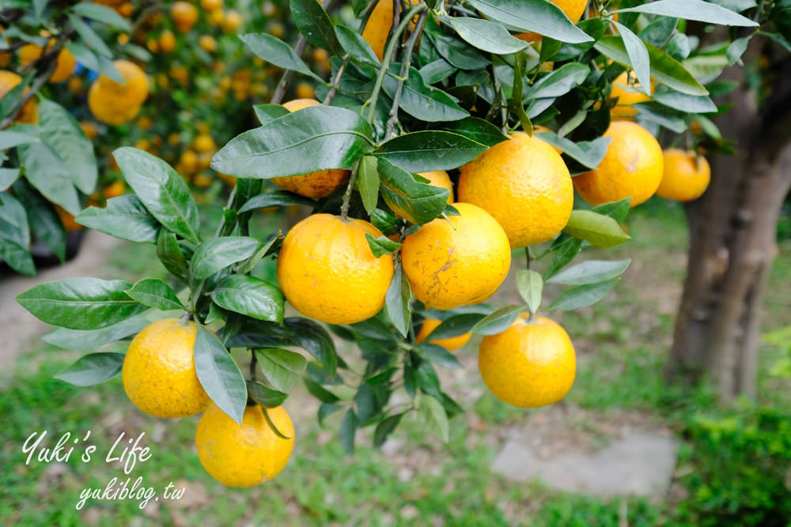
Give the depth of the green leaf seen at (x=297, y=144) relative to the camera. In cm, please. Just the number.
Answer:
44
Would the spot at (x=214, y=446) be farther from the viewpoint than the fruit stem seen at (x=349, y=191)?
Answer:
Yes.
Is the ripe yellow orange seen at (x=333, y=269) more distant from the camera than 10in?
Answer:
Yes.
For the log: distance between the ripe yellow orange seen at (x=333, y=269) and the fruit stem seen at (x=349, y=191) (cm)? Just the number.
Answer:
5
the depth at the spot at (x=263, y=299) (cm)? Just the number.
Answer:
48
